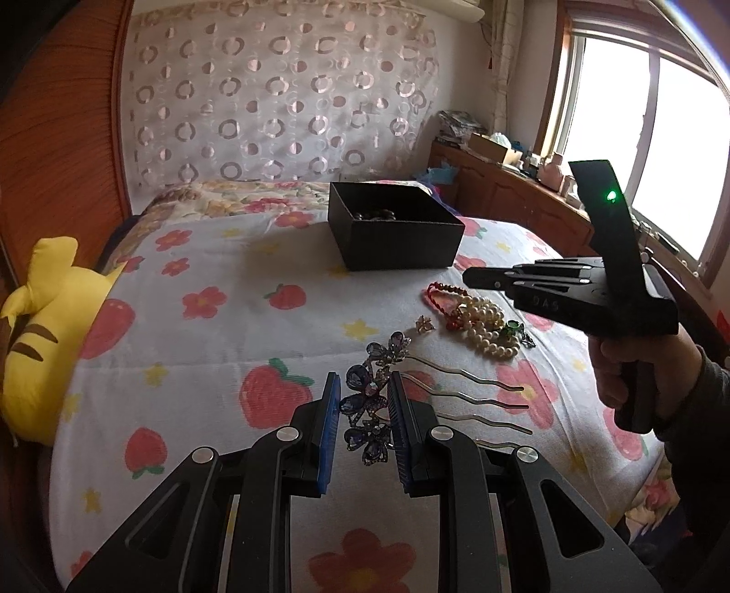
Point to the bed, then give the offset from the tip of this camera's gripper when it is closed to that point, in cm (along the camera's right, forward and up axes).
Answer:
(227, 320), offset (-11.3, 8.3, 2.6)

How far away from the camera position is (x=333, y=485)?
0.438 ft

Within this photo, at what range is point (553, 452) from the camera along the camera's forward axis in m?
0.155

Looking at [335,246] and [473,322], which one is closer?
[473,322]

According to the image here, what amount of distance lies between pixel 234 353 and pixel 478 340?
19.7cm

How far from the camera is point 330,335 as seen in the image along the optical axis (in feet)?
0.716

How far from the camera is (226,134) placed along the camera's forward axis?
4.887ft

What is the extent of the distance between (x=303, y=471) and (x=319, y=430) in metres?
0.015

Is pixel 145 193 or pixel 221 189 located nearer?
pixel 221 189

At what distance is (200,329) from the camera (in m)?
0.202

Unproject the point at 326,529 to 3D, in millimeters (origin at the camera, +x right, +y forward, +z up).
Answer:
(-20, 113, -115)

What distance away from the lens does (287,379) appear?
0.182 meters

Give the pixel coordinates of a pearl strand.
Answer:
(489, 329)

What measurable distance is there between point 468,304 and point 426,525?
18.8 cm

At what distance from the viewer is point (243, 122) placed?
4.833 ft

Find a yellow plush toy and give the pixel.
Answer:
(41, 337)

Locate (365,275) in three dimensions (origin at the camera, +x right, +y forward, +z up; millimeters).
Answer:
(1, 285, 36)

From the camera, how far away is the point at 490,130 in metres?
1.713

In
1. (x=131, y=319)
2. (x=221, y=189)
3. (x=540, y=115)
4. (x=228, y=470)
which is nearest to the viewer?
(x=228, y=470)

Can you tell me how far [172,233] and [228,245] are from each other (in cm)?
10.8

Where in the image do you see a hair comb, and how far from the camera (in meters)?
(371,401), 0.122 meters
